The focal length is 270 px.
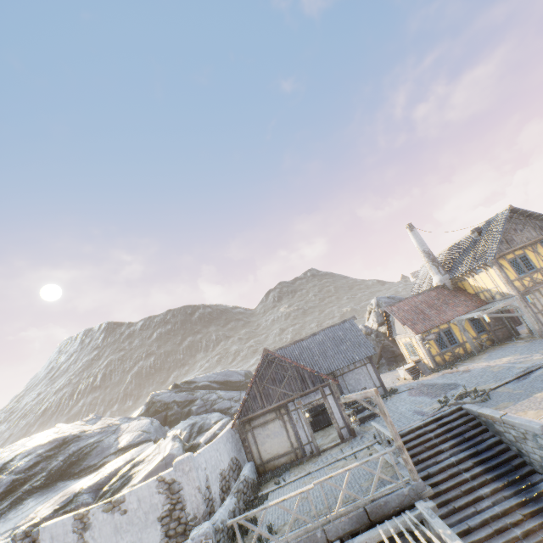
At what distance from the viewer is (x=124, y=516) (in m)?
9.88

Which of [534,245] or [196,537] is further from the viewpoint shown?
[534,245]

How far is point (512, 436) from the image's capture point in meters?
10.5

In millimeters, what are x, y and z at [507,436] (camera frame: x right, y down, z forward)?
(9390, 6558, 10789)

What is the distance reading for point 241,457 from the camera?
14.4m

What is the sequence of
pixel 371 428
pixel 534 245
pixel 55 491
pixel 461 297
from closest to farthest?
pixel 371 428, pixel 55 491, pixel 534 245, pixel 461 297

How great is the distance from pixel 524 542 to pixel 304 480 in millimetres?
7501

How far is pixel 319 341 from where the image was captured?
2220 cm

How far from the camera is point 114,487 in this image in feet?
47.2

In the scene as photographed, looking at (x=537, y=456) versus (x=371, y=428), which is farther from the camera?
(x=371, y=428)

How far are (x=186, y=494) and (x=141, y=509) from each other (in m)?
1.70

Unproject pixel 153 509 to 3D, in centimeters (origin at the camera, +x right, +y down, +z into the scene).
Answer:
(-432, 868, 991)

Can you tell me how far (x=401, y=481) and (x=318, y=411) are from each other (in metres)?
10.1

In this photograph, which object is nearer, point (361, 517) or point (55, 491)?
point (361, 517)

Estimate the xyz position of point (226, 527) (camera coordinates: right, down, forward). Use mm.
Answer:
(-1646, 9451, 10031)

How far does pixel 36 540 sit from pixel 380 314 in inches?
1194

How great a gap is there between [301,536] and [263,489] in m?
5.07

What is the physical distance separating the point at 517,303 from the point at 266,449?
762 inches

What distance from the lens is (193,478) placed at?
1020 cm

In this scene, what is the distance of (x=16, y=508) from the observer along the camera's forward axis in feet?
49.8

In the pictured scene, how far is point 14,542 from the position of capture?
9.68m

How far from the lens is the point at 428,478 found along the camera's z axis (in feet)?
35.9

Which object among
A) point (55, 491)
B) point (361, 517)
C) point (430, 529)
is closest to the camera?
point (430, 529)
